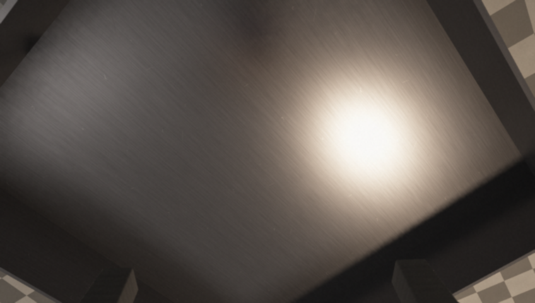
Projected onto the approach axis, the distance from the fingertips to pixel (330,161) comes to 10.7cm.
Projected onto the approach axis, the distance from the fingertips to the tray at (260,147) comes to 10.7cm.
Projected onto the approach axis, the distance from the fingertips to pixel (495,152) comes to 10.7cm.
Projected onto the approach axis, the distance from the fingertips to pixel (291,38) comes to 10.6cm.
